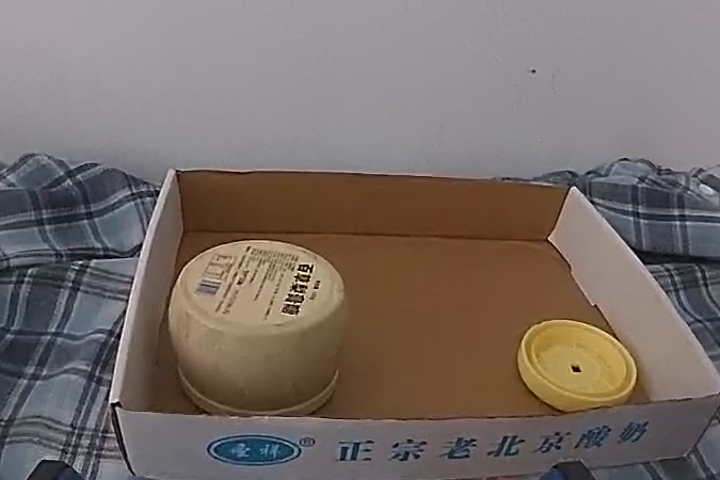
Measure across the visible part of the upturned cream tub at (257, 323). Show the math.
Physical size: about 6.9 cm
Edges: (166, 328), (347, 328)
Size in the image = 347 - 166 = 181 px
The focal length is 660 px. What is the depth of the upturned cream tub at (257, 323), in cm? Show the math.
Distance = focal length * physical size / size in the image = 660 * 6.9 / 181 = 25.2 cm
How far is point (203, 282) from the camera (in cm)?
25.3
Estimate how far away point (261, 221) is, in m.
0.371
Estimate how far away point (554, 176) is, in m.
0.463
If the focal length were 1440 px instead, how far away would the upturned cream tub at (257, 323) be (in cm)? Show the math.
Distance = focal length * physical size / size in the image = 1440 * 6.9 / 181 = 54.9 cm
